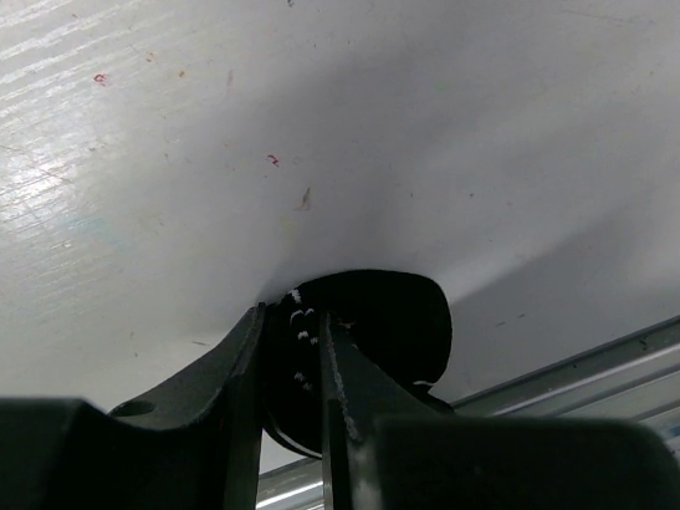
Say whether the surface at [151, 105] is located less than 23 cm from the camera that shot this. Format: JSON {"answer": true}
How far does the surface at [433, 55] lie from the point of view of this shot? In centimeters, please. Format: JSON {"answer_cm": 11.8}
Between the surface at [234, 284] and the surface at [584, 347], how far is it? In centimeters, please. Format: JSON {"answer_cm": 14.0}
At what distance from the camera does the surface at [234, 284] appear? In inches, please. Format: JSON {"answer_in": 5.6}
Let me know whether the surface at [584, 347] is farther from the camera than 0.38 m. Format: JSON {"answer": false}
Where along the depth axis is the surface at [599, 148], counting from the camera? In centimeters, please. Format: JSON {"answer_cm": 14.3}
